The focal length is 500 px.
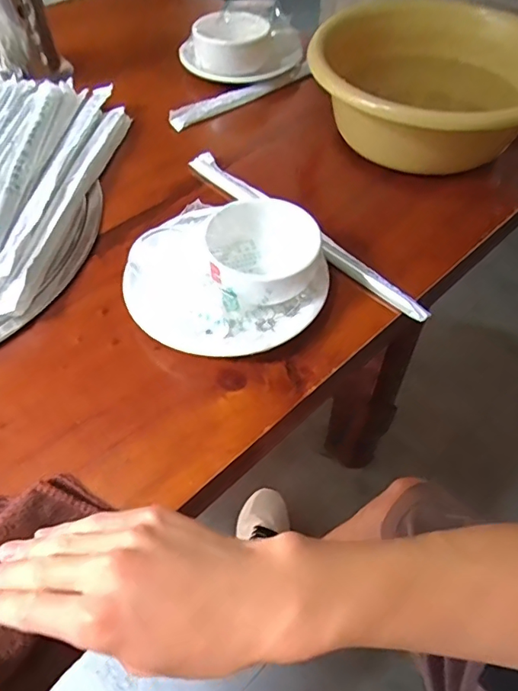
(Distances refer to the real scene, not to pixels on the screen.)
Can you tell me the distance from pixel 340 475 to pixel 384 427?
0.491 feet

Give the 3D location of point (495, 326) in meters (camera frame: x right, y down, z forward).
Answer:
(0.624, -0.051, 1.329)

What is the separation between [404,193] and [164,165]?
10.03 inches

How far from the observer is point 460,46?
57.6cm

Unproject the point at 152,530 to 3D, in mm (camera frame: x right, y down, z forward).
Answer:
(-56, 97, 265)

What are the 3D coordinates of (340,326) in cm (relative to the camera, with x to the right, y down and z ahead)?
(6.6, -1.6, 40.7)

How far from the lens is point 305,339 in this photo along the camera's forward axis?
394 mm

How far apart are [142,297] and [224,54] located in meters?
0.36

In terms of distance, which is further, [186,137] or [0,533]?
[186,137]

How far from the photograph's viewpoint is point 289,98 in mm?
631

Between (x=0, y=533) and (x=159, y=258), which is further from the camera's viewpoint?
(x=159, y=258)

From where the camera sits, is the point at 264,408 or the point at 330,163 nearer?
the point at 264,408

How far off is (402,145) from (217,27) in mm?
284

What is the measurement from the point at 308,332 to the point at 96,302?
0.586 feet

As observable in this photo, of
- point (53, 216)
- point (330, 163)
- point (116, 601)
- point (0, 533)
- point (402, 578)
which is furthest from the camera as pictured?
point (330, 163)

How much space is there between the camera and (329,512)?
1.04 metres

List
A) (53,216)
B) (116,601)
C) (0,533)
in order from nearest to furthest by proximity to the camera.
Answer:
1. (116,601)
2. (0,533)
3. (53,216)

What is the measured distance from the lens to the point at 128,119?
0.57 m

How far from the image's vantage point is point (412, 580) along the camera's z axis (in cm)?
26.4

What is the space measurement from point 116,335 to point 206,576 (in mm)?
215

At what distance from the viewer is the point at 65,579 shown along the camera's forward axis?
25.2 centimetres

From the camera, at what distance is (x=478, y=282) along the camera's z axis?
4.408ft

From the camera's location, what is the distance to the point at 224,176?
0.51 metres
